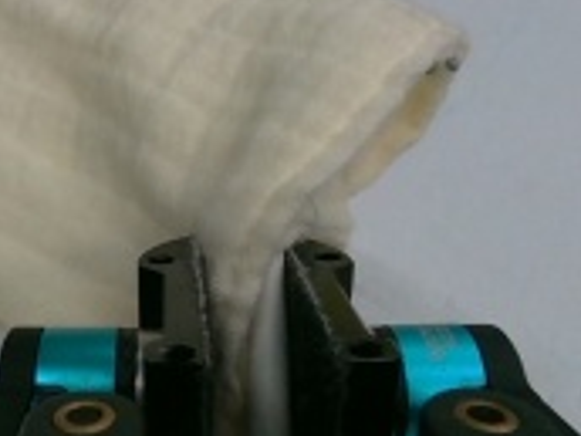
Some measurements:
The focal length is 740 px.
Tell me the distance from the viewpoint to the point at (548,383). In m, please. From the viewpoint of this photo, the point at (548,383) is 0.209 m away.
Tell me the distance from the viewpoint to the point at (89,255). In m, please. From the viewpoint of this photo, the point at (89,255) is 0.110 m away.
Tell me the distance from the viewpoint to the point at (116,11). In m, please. From the viewpoint of this photo, the point at (116,11) is 0.131 m away.
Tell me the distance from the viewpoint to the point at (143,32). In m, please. From the viewpoint of this photo, the point at (143,32) is 0.127 m away.
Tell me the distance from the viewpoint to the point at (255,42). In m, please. From the viewpoint of this photo, the point at (255,42) is 0.123 m away.
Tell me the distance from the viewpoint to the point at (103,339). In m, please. From the viewpoint of this photo, the point at (103,339) is 0.081 m away.
